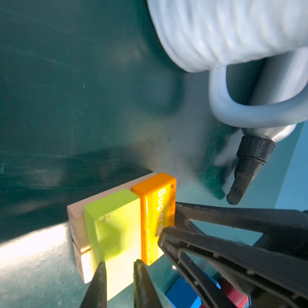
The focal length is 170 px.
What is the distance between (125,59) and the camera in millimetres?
104

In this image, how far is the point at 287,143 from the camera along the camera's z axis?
16.42 inches

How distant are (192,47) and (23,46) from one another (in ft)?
0.28

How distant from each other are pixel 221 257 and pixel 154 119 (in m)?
0.10

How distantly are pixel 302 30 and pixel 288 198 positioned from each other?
20.94 inches

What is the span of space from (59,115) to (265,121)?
0.408 feet

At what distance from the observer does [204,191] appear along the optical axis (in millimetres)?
215

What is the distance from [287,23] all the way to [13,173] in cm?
13.0

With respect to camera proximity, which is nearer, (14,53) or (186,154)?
(14,53)

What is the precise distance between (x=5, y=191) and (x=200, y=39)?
121 millimetres

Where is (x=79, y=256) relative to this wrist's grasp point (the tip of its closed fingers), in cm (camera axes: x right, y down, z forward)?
(-2.7, 0.0, 0.9)

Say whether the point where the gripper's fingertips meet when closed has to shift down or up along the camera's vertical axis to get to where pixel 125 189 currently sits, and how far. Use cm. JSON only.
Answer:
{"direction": "up", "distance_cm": 3.8}

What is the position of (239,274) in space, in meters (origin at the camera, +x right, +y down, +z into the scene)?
(0.052, 0.070, 0.114)

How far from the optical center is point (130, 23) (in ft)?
0.33

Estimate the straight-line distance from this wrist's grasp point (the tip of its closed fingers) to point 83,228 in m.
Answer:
0.03

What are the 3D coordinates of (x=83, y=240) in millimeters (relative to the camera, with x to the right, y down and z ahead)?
(-42, 48, 93)

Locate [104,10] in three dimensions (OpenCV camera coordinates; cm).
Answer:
(-2.5, -6.7, 8.9)

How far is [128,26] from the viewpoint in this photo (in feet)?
0.33

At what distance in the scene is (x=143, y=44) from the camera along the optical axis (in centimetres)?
11.0

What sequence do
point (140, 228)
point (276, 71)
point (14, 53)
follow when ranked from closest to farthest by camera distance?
point (14, 53) → point (140, 228) → point (276, 71)

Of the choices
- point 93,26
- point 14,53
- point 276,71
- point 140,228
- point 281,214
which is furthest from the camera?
point 276,71

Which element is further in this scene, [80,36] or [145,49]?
[145,49]

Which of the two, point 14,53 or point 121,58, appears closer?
point 14,53

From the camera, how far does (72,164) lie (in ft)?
0.30

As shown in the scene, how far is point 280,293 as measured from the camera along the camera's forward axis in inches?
4.23

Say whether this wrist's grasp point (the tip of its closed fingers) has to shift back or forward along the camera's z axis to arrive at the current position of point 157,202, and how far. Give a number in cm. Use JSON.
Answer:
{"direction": "forward", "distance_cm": 2.5}

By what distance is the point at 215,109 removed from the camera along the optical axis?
0.463ft
